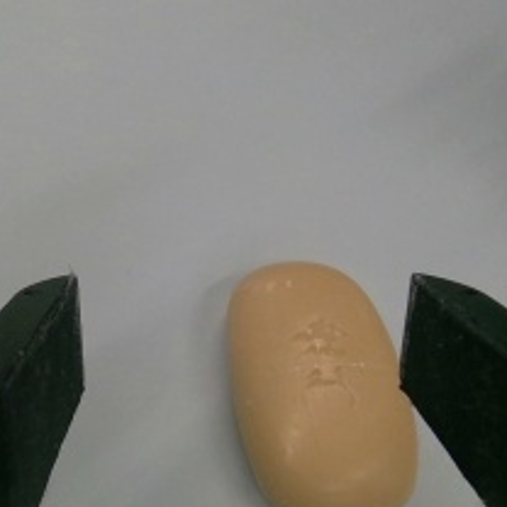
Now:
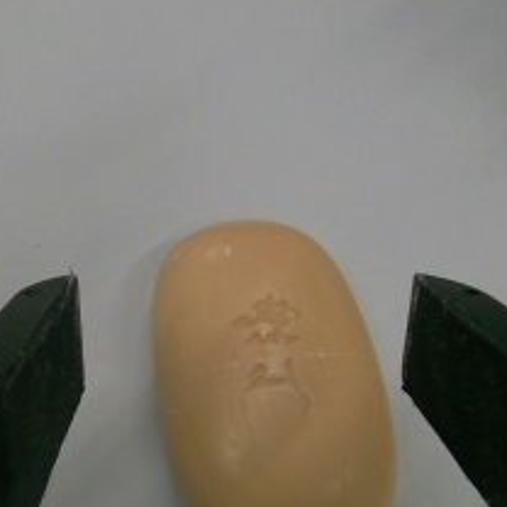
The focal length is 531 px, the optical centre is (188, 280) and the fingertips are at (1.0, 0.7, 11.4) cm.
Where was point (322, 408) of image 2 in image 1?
[364, 403]
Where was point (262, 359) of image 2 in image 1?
[317, 366]
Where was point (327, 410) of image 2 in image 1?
[368, 405]
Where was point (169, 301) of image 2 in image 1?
[242, 319]
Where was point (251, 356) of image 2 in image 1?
[309, 363]
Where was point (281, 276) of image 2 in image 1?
[329, 304]
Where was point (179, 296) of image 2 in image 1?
[250, 316]
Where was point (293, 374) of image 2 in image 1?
[342, 377]
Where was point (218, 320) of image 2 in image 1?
[282, 335]
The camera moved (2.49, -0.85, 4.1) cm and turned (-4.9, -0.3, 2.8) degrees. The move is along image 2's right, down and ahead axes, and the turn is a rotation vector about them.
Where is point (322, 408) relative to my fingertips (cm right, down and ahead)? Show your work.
Same point in image 1: (364, 403)
Lens distortion: small
Corrected for the turn = (364, 403) rotated by (4.9, 0.3, -2.8) degrees = (369, 348)
Disparity in y = 348 - 408 = -60 px
Pixels from centre = 348 - 280 = 68 px
Depth = (focal length * move down - pixels from centre * move ahead) / disparity = (531 * (-0.85) - 68 * 4.1) / (-60) = (-451.35 - 278.8) / (-60) = -730.15 / (-60) = 12.2 cm
Right of the camera = (x - centre x) * depth / focal length = (322 - 188) * 12.2 / 531 = 3.1 cm
Down from the camera = (y - centre y) * depth / focal length = (408 - 280) * 12.2 / 531 = 2.9 cm
From the fingertips = (right, down, depth) - fingertips = (3.1, 2.9, 12.2) - (1.0, 0.7, 11.4) = (2.1, 2.2, 0.8) cm
Between the fingers? no
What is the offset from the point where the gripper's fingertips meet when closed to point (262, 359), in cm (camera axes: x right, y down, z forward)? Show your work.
Same point in image 1: (317, 366)
Lens distortion: small
Corrected for the turn = (317, 366) rotated by (4.9, 0.3, -2.8) degrees = (322, 314)
Disparity in x = 322 - 262 = 60 px
Pixels from centre = 322 - 188 = 134 px
Depth = (focal length * move right - pixels from centre * move ahead) / disparity = (531 * 2.49 - 134 * 4.1) / 60 = (1322.19 - 549.4) / 60 = 772.79 / 60 = 12.9 cm
Right of the camera = (x - centre x) * depth / focal length = (262 - 188) * 12.9 / 531 = 1.8 cm
Down from the camera = (y - centre y) * depth / focal length = (359 - 280) * 12.9 / 531 = 1.9 cm
From the fingertips = (right, down, depth) - fingertips = (1.8, 1.9, 12.9) - (1.0, 0.7, 11.4) = (0.8, 1.2, 1.5) cm
Between the fingers? maybe
